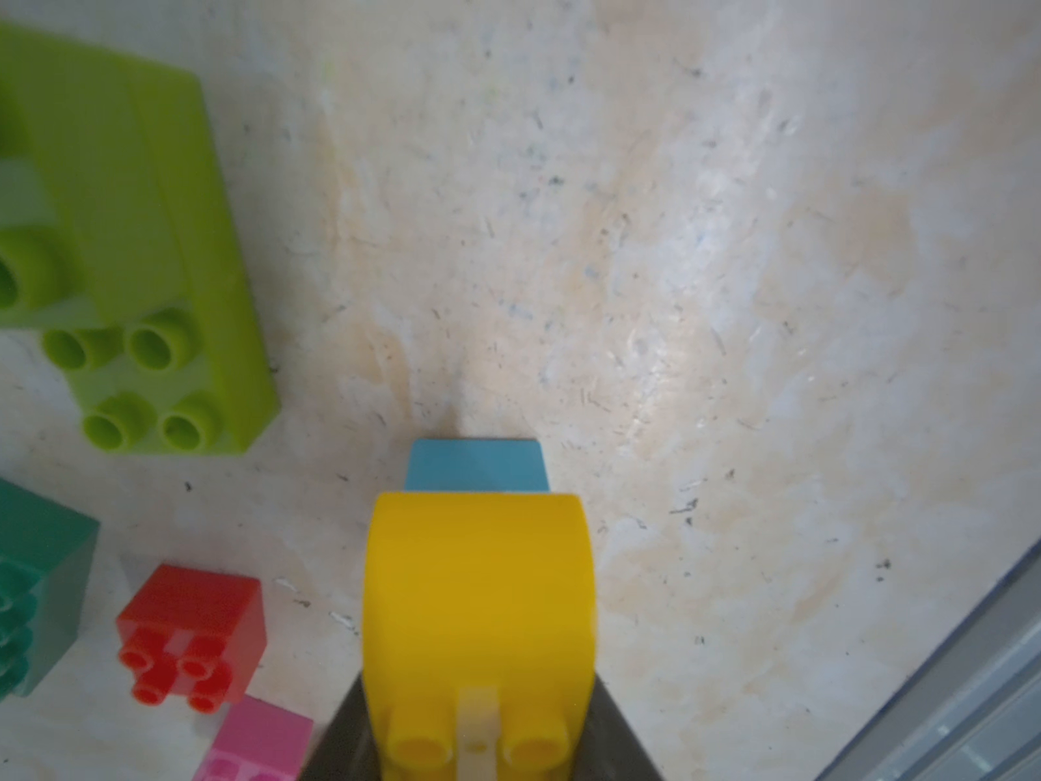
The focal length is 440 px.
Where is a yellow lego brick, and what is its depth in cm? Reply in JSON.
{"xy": [477, 581], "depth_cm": 6.3}
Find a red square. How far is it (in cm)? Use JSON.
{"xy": [191, 622], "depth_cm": 11.9}
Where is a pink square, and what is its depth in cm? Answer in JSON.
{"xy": [265, 736], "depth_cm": 15.7}
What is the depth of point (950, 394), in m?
0.10
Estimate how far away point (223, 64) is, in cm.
7.3
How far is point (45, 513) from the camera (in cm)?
11.8
